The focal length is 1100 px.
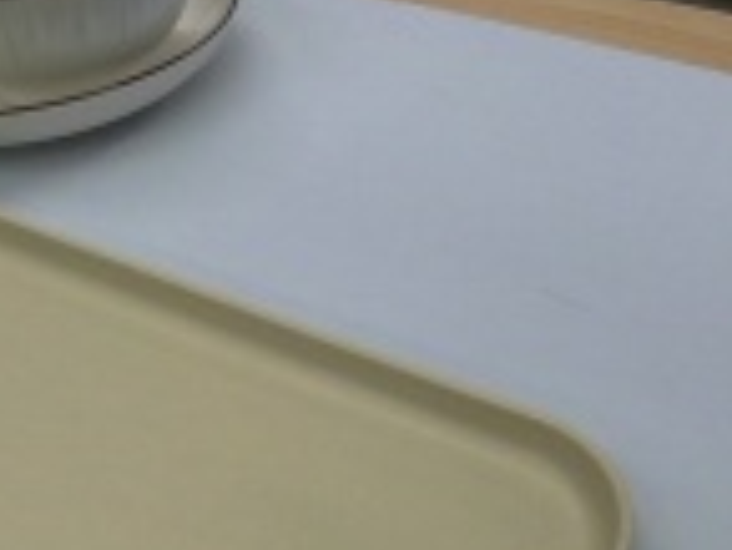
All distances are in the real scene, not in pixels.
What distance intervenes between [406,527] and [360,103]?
20.5 cm

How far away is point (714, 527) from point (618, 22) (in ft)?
0.978

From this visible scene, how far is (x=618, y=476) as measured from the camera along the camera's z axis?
262 millimetres

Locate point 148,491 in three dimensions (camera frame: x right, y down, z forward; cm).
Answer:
(-5.5, 5.5, 27.7)

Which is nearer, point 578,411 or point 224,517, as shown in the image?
point 224,517

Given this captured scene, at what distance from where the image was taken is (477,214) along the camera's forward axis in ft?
1.210

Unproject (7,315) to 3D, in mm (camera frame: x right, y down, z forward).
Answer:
(-109, 12, 330)

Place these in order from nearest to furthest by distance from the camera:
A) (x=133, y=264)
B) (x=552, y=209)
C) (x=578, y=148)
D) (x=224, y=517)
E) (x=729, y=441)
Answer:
(x=224, y=517), (x=729, y=441), (x=133, y=264), (x=552, y=209), (x=578, y=148)

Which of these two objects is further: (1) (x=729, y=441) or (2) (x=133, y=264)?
(2) (x=133, y=264)

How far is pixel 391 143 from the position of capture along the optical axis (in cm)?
40.3

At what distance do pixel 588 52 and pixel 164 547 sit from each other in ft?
0.926

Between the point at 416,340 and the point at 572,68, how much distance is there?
0.172 meters

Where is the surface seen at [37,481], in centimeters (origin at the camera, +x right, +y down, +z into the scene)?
(-8.4, 5.3, 27.9)

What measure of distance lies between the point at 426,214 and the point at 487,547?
138 millimetres

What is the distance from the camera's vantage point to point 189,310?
0.321 m

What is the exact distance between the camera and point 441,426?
289mm

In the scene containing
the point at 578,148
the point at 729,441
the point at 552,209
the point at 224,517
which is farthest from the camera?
the point at 578,148

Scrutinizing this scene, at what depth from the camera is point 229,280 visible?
1.132 feet

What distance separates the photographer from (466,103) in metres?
0.424

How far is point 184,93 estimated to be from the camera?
0.434 meters

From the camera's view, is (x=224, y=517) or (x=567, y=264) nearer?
(x=224, y=517)

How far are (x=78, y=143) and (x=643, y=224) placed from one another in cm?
20.6

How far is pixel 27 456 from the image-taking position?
0.939 feet
